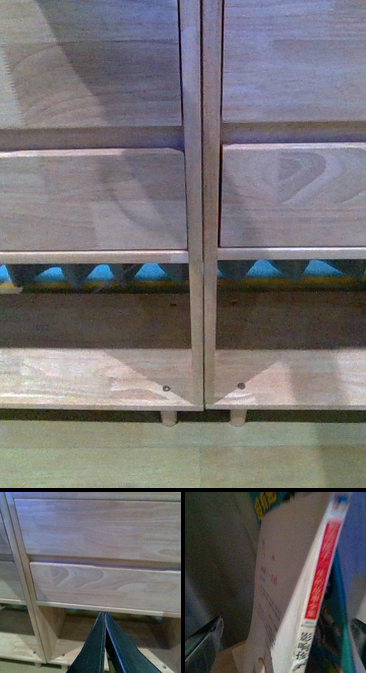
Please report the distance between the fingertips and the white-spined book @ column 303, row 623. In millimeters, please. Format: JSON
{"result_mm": 29}
